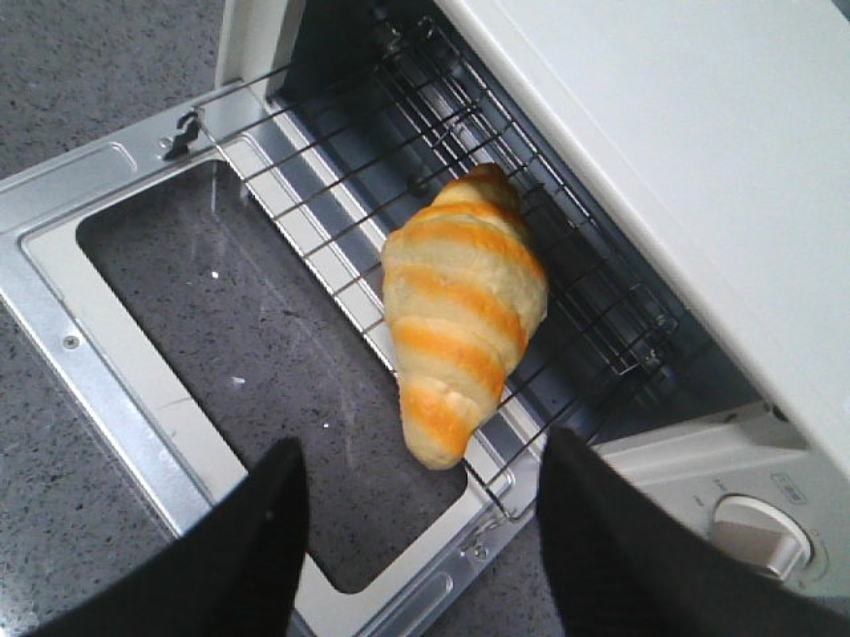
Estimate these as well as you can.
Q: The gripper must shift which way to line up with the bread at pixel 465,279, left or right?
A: right
